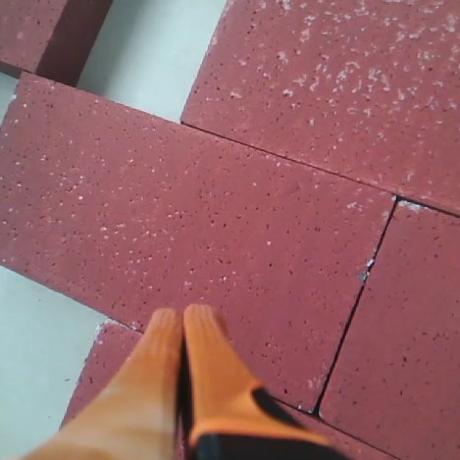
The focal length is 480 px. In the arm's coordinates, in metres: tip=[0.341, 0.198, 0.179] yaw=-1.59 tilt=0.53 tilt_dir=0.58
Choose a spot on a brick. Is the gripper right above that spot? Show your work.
Brick: pixel (415, 389)
Going straight down, the gripper lands at: (266, 295)
Offset right in the image ≈ 0.071 m
Offset up in the image ≈ -0.042 m
Image right, in the arm's axes = (cos(yaw), sin(yaw)) = (cos(-1.59), sin(-1.59)) = (-0.019, -1.000)
Image up, in the arm's axes = (-sin(yaw), cos(yaw)) = (1.000, -0.019)
Move = offset right * image right + offset up * image up = 0.071 * (-0.019, -1.000) + (-0.042) * (1.000, -0.019) = (-0.043, -0.070) m
Target = tip + move = (0.341, 0.198) + (-0.043, -0.070) = (0.298, 0.128) m
Length of the move = sqrt((-0.043)^2 + (-0.070)^2) = 0.082 m
Lined up (within 0.02 m)? 0.082 >= 0.02, so no
